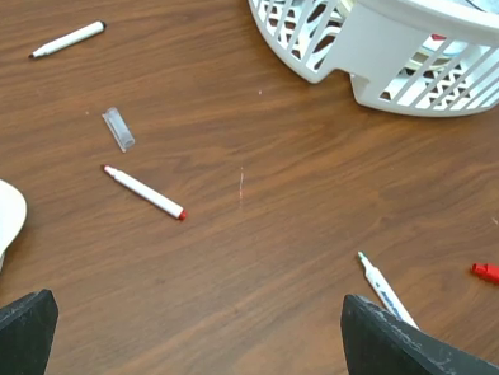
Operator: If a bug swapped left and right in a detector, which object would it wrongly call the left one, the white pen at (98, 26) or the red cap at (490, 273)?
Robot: the red cap
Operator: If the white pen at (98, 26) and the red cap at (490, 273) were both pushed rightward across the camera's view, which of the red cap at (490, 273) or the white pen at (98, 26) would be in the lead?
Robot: the red cap
